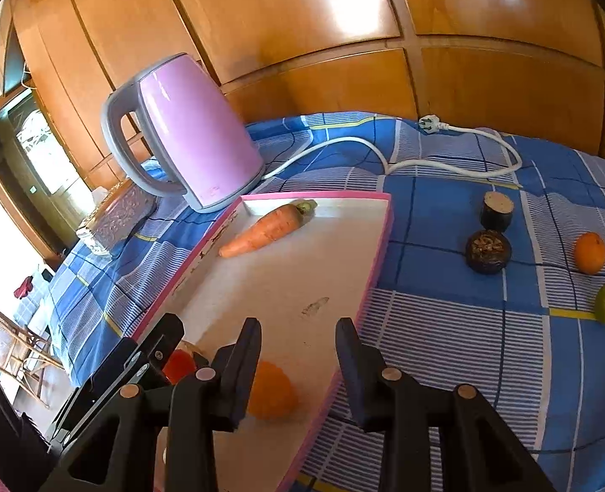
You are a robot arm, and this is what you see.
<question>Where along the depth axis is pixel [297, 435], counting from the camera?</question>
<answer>Relative to the camera, pixel [297, 435] sits at a depth of 133 millimeters.</answer>
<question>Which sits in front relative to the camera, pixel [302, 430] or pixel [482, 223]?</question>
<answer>Comparing how far pixel [302, 430] and pixel [482, 223] are from the camera, the nearer is pixel [302, 430].</answer>
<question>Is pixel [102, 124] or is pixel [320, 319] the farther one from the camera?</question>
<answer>Looking at pixel [102, 124] and pixel [320, 319], the one further back is pixel [102, 124].</answer>
